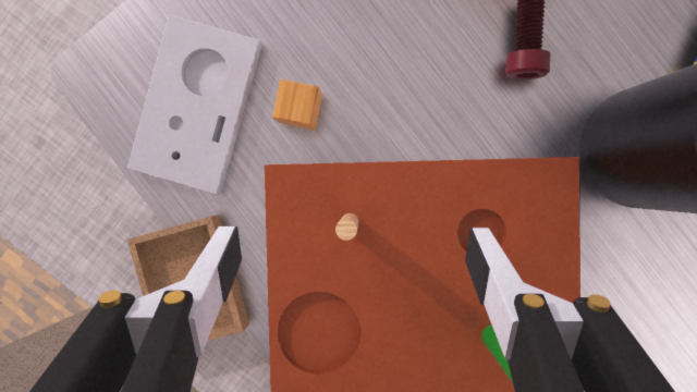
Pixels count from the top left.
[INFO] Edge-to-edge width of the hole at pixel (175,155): 0.6 cm
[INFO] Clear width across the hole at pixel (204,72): 3.0 cm
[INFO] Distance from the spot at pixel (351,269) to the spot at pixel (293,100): 11.0 cm
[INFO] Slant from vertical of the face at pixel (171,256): 90 deg
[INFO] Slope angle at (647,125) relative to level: 90 deg
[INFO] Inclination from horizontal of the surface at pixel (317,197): 0 deg
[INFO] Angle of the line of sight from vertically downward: 3 deg
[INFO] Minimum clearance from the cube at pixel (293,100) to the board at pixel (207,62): 2.3 cm
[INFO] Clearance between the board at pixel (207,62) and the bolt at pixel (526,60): 15.4 cm
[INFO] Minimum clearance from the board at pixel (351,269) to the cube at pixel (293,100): 2.2 cm
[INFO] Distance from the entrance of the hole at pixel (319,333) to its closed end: 0.5 cm
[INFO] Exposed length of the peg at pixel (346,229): 4.5 cm
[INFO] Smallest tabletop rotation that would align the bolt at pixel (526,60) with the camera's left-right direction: 88 deg
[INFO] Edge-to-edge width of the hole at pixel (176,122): 0.9 cm
